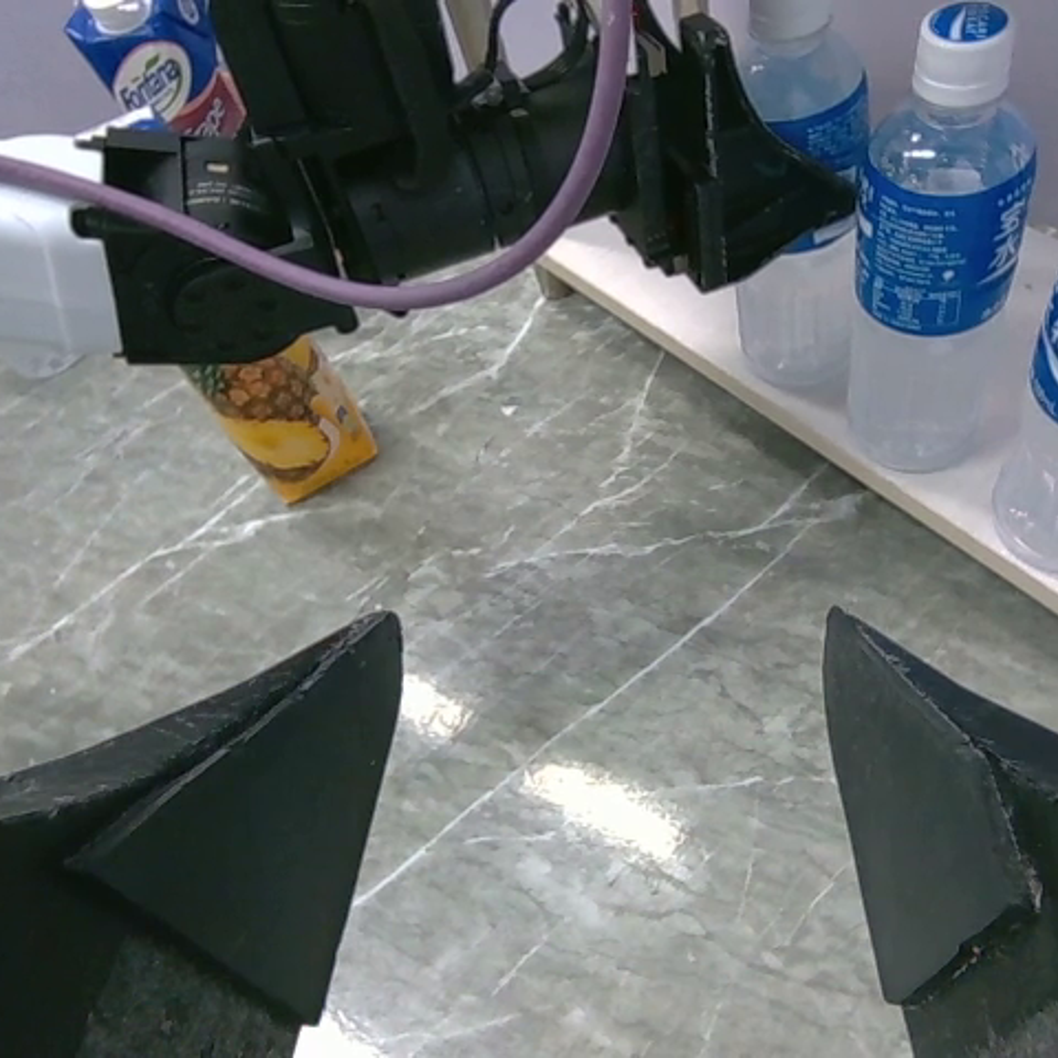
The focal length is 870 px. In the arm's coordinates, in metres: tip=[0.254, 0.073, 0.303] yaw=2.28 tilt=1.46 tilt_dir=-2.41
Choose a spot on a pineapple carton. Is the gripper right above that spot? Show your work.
Pineapple carton: pixel (285, 408)
Spot straight below the gripper: (744, 921)
Offset right in the image: about -0.249 m
Offset up in the image: about 0.272 m
Image right, in the arm's axes = (cos(yaw), sin(yaw)) = (cos(2.28), sin(2.28)) = (-0.651, 0.759)
Image up, in the arm's axes = (-sin(yaw), cos(yaw)) = (-0.759, -0.651)
Move = offset right * image right + offset up * image up = -0.249 * (-0.651, 0.759) + 0.272 * (-0.759, -0.651) = (-0.044, -0.366) m
New position = tip + move = (0.254, 0.073) + (-0.044, -0.366) = (0.210, -0.293) m
Length of the move = sqrt((-0.044)^2 + (-0.366)^2) = 0.369 m
Lined up (within 0.02 m)? 0.369 >= 0.02, so no
